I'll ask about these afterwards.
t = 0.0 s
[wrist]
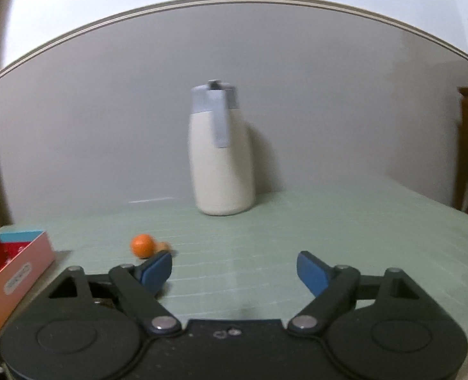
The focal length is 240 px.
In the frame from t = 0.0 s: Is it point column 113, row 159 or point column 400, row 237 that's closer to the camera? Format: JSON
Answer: {"result": "point column 400, row 237"}
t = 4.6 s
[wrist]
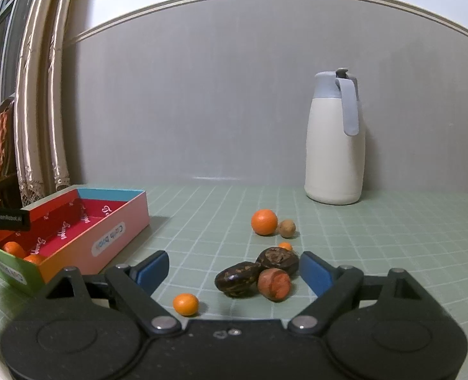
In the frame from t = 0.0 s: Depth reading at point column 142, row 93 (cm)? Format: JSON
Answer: {"result_cm": 54.6}
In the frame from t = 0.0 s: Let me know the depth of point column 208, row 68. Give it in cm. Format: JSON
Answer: {"result_cm": 54.6}
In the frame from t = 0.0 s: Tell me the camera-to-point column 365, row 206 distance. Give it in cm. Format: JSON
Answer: {"result_cm": 45.8}
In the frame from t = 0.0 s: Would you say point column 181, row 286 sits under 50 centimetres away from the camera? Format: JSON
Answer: {"result": true}
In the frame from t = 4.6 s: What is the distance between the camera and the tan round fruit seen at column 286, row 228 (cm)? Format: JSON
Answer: {"result_cm": 32.9}
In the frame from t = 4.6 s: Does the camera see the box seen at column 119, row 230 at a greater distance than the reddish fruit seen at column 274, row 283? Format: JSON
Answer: {"result": true}
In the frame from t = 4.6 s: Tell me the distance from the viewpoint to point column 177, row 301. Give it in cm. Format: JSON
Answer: {"result_cm": 19.1}
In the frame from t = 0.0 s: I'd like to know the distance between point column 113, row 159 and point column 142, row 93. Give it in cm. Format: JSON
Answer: {"result_cm": 18.8}
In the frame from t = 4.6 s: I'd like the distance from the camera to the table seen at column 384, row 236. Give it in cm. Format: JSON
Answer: {"result_cm": 31.7}
